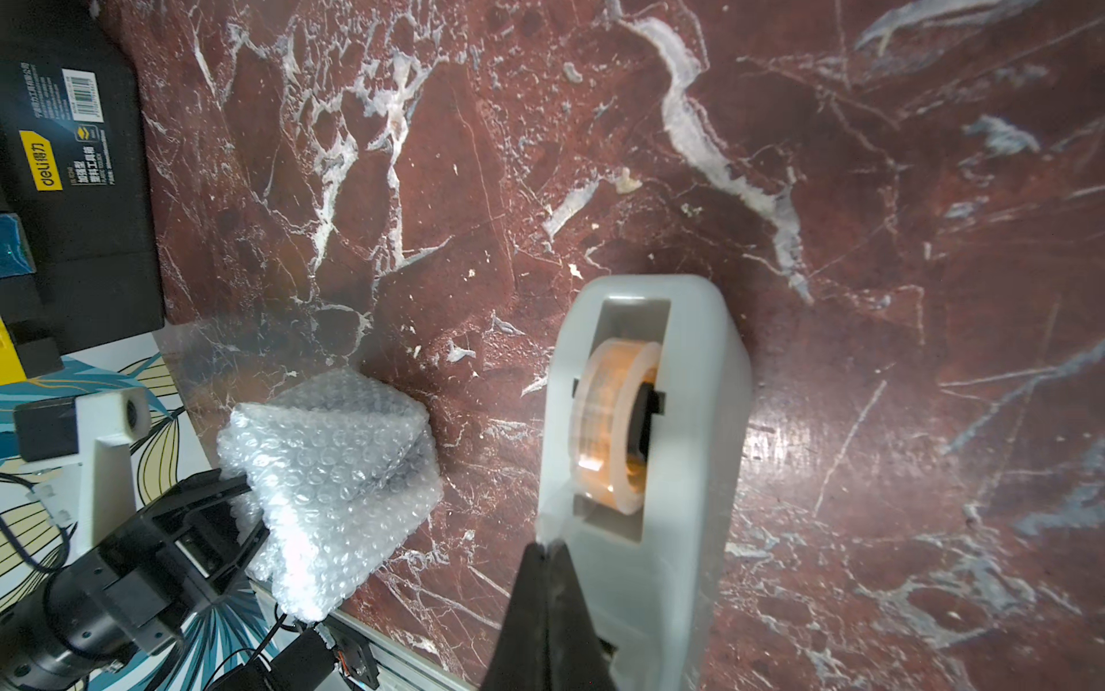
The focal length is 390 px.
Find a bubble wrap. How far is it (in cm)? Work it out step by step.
Location: (335, 454)
Edges: (309, 379), (360, 583)
Apparent size = √((360 − 309)² + (583 − 379)²) = 210 px
Actual size ≈ 12.7 cm
Depth = focal length × actual size ÷ apparent size = 390 × 12.7 ÷ 210 = 23.6 cm
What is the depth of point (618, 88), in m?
0.152
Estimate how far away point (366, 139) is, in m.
0.233
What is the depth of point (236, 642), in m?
0.698
